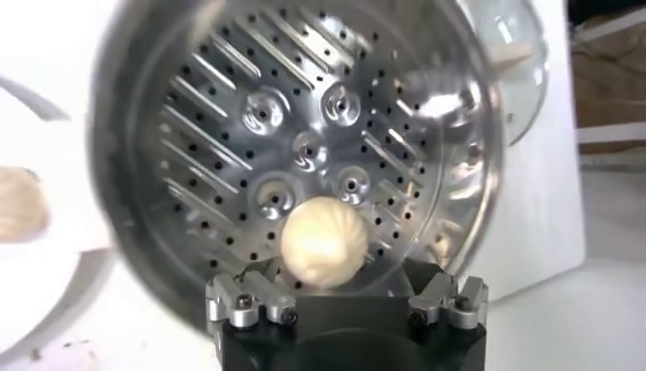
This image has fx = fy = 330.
Query: Which of point <94, 313> and point <611, 267> is the camera farther from?
Result: Point <611, 267>
Query: So which is further, point <606, 119> or point <530, 116>?
Result: Point <606, 119>
Query: What is the depth value of point <59, 182> in millimeters?
Result: About 359 millimetres
Query: Tell me the distance from the viewpoint to point <618, 63>. I need it in millimeters.
Result: About 1539 millimetres
Query: What's the depth to point <58, 348> in millimeters?
Result: About 375 millimetres
Query: Point <611, 267> to point <530, 116>, how far in millimeters?
Result: About 312 millimetres
